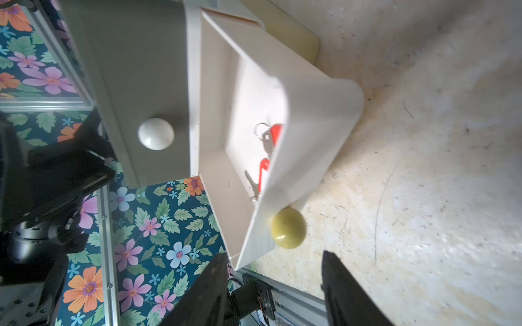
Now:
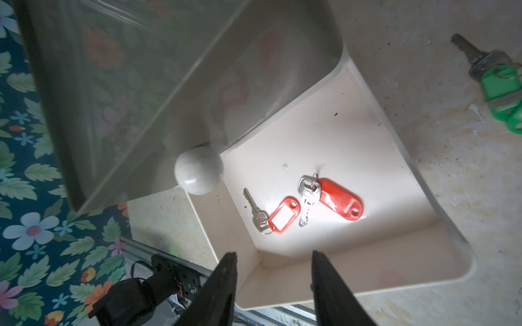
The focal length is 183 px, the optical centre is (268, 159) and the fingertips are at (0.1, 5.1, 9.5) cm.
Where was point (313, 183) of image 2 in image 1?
[269, 136]
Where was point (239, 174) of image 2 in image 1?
[239, 158]
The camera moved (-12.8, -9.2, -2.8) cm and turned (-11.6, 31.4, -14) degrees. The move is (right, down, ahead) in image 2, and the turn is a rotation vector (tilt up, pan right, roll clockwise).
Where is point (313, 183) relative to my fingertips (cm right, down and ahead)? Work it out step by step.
Match in image 1: (269, 136)
Lens distortion: small
With the camera's turn undone = (269, 136) rotated by (11.6, -31.4, 14) degrees = (168, 76)
Parallax in x = 168 - 313 = -145 px
Pixels from centre = 168 - 268 = -100 px
Depth = (focal length * move right - pixels from centre * move ahead) / parallax = (183 * (-12.8) - (-100) * (-2.8)) / (-145) = (-2342.4 - 280) / (-145) = -2622.4 / (-145) = 18.1 cm
Right of the camera = (x - centre x) * depth / focal length = (313 - 268) * 18.1 / 183 = 4.5 cm
Down from the camera = (y - centre y) * depth / focal length = (183 - 159) * 18.1 / 183 = 2.4 cm
From the fingertips = (right, down, depth) - fingertips = (4.5, 2.4, 18.1) - (0.1, 5.1, 9.5) = (4.4, -2.7, 8.6) cm
If I closed now, would that point be between the fingertips? no
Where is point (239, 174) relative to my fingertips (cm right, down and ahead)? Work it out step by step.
Match in image 1: (239, 158)
Lens distortion: small
With the camera's turn undone = (239, 158) rotated by (11.6, -31.4, 14) degrees = (117, 89)
Parallax in x = 117 - 239 = -122 px
Pixels from centre = 117 - 268 = -151 px
Depth = (focal length * move right - pixels from centre * move ahead) / parallax = (183 * (-12.8) - (-151) * (-2.8)) / (-122) = (-2342.4 - 422.8) / (-122) = -2765.2 / (-122) = 22.7 cm
Right of the camera = (x - centre x) * depth / focal length = (239 - 268) * 22.7 / 183 = -3.6 cm
Down from the camera = (y - centre y) * depth / focal length = (174 - 159) * 22.7 / 183 = 1.9 cm
From the fingertips = (right, down, depth) - fingertips = (-3.6, 1.9, 22.7) - (0.1, 5.1, 9.5) = (-3.7, -3.2, 13.2) cm
If I closed now, would that point be between the fingertips? no
